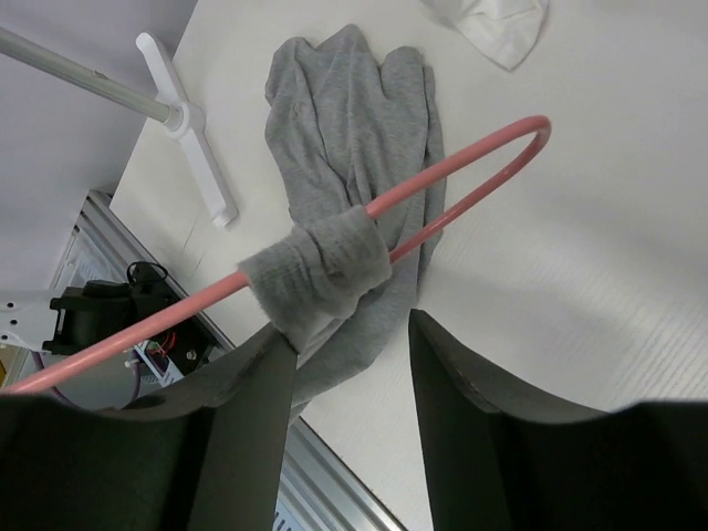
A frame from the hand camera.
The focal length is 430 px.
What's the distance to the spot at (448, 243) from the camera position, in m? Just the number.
0.41
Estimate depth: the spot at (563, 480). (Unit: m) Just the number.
0.05
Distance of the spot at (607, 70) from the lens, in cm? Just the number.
36
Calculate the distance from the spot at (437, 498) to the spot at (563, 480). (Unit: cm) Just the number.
6
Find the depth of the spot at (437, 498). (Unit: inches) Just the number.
4
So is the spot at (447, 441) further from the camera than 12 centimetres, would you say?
no
